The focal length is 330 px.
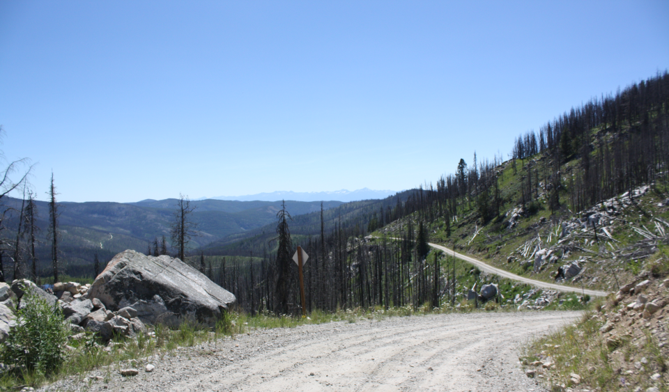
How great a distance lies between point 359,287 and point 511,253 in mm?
30782

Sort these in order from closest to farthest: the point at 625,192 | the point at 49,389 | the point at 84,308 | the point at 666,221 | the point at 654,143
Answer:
the point at 49,389 → the point at 84,308 → the point at 666,221 → the point at 625,192 → the point at 654,143

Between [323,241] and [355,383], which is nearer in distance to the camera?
[355,383]

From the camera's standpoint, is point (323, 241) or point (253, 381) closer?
point (253, 381)

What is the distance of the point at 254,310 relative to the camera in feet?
230

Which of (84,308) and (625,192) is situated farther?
(625,192)

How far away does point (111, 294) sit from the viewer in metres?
9.72

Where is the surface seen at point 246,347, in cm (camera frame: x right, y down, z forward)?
(-225, 386, 840)

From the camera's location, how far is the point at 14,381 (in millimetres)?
5559

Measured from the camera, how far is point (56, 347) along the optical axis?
6.31 meters

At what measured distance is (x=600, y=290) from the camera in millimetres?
34375

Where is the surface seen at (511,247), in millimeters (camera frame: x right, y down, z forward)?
(33563, 9797, 62438)

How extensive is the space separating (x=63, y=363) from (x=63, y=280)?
88604 millimetres

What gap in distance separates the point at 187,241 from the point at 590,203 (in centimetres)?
6658

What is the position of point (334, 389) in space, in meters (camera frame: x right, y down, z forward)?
(-0.01, 3.28, 5.57)

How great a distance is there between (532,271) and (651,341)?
170 feet

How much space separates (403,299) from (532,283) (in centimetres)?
2751

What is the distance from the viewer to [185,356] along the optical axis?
7.42 meters

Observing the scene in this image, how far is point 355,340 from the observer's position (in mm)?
9008

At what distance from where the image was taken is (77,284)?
447 inches

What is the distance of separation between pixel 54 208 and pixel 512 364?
38621 mm

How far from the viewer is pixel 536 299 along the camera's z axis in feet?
132

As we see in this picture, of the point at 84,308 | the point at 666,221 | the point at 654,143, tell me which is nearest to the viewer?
the point at 84,308
